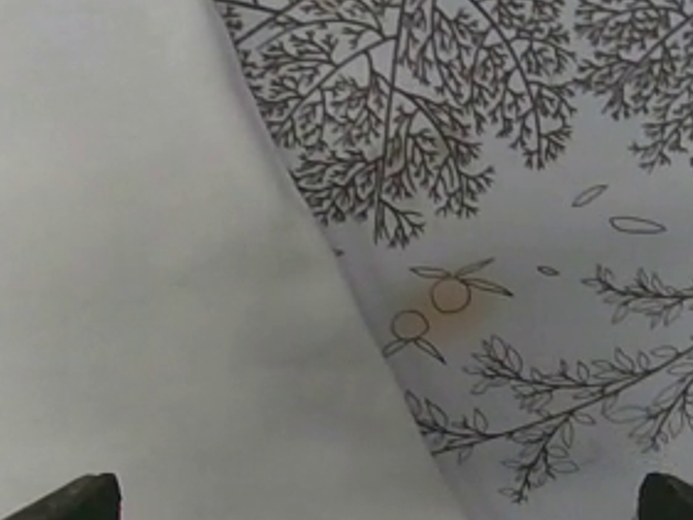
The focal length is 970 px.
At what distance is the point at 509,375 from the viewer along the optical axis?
17.1 cm

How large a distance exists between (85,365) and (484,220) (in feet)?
0.246

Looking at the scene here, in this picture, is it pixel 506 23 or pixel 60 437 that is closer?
pixel 506 23

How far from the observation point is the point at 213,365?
0.172m

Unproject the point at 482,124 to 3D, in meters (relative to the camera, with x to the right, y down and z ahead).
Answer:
(0.021, -0.021, 0.155)

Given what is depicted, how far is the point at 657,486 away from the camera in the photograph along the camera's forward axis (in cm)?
13.6

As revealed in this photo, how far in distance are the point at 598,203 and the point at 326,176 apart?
0.044m

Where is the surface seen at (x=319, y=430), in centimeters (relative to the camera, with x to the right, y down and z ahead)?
(-0.5, 3.1, 17.6)

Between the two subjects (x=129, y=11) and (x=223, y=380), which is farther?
(x=223, y=380)

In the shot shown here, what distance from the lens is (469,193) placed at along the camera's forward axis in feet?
0.523

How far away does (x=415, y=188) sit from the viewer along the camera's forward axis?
0.159 metres

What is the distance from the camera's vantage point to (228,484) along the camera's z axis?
0.181m

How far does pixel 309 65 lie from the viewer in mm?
153

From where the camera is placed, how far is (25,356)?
0.570 feet

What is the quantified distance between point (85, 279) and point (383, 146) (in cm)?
5.6

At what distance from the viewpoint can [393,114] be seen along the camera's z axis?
6.12 inches

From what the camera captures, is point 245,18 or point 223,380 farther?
point 223,380

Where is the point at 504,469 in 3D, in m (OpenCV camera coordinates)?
(0.030, 0.039, 0.178)

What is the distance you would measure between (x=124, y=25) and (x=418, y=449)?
87mm

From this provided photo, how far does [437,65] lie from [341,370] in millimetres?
55

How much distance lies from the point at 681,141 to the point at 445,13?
43mm
